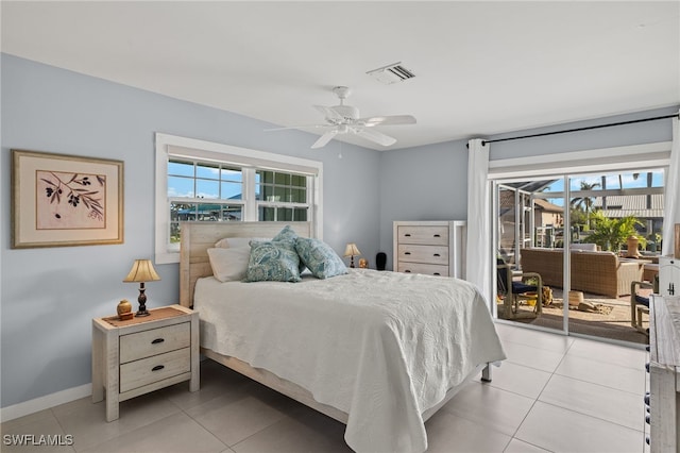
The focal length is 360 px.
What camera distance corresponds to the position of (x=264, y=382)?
2.56 meters

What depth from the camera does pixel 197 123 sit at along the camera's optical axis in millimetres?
3561

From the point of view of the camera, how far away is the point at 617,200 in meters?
4.16

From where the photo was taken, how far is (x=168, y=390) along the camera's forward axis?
2947 millimetres

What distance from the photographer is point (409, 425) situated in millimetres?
1832

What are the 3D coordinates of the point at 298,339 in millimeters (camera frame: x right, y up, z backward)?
(-270, -729, -2305)

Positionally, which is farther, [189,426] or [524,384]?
[524,384]

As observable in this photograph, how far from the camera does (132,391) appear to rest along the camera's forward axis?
257cm

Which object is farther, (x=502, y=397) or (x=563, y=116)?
(x=563, y=116)

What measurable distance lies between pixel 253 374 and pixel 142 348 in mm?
838

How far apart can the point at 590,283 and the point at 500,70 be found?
3.09 m

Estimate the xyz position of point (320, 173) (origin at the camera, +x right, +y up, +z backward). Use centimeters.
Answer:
(-27, 71, -484)

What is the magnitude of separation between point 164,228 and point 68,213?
73cm

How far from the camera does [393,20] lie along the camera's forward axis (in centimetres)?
212

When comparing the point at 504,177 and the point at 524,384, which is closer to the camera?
the point at 524,384

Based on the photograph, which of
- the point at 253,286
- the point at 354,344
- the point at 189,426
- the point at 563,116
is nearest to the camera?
the point at 354,344

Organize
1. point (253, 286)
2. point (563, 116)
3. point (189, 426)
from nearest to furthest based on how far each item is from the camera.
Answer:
1. point (189, 426)
2. point (253, 286)
3. point (563, 116)

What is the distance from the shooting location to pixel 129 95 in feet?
10.2

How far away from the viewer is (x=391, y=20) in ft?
6.95

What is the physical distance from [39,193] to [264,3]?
7.06 ft

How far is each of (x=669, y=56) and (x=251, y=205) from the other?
385 centimetres

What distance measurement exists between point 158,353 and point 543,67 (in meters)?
3.66

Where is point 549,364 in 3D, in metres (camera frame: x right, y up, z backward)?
(2.01, -1.32, -3.43)
